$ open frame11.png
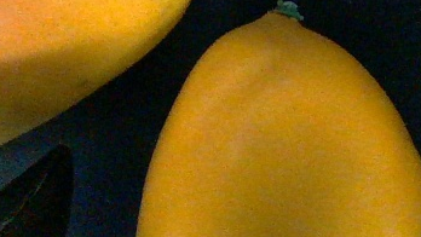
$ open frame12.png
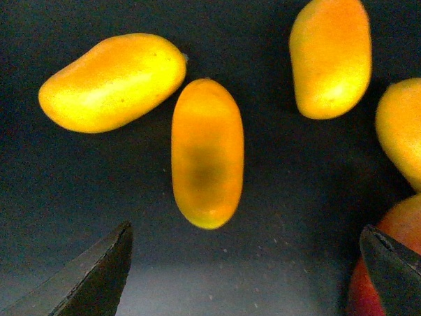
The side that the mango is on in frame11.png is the right.
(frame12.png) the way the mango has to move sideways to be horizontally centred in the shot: right.
